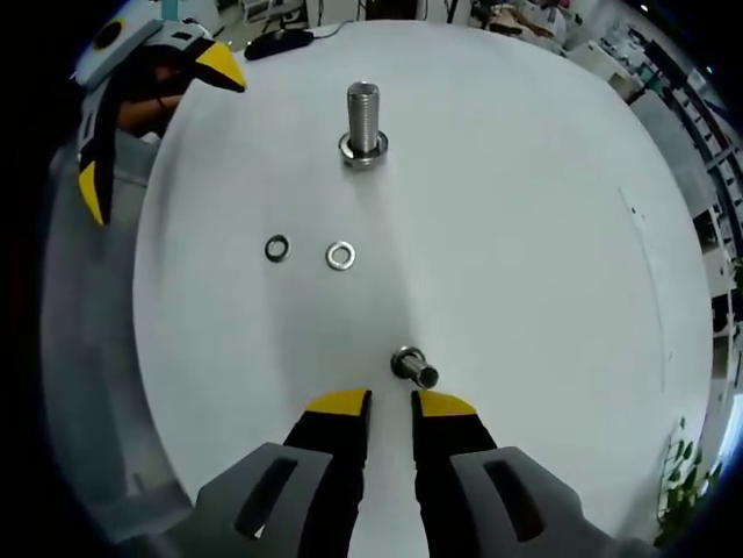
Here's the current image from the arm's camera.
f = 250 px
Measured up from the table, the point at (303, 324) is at 0.0 cm.
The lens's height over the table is 15.0 cm.
